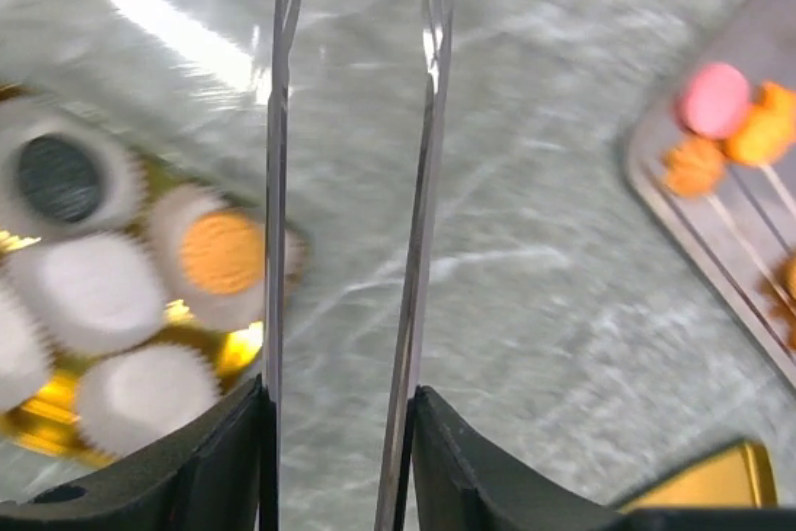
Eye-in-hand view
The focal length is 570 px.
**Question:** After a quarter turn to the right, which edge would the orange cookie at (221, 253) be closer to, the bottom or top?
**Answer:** top

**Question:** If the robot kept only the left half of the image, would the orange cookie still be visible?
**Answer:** yes

